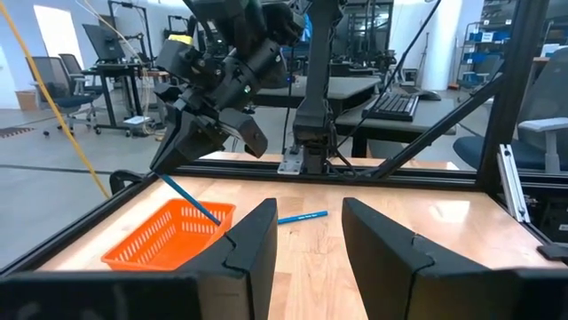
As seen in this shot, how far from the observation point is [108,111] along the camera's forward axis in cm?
415.0

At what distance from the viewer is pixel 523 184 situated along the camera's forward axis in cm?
58.8

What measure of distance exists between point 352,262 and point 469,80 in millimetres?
6010

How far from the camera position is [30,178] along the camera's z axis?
8.921ft

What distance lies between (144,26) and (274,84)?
5258 mm

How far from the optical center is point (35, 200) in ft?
7.57

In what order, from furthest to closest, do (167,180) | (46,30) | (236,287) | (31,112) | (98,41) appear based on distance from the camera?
(31,112), (46,30), (98,41), (167,180), (236,287)

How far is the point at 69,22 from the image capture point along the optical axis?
14.721 ft

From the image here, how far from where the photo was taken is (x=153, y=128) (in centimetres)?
419.4

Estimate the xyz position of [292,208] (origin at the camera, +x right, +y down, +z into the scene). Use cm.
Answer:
(1.2, 8.7, 54.2)

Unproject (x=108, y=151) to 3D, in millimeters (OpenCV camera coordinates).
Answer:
(-2104, -128, 3377)

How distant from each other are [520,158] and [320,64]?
1.49m

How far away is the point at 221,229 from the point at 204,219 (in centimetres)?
6.8

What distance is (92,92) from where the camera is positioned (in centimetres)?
451.4

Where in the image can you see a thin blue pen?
(190,200)

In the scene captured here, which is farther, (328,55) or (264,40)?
(328,55)

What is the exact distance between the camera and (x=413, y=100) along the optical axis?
1097mm

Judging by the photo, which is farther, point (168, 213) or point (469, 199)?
point (469, 199)
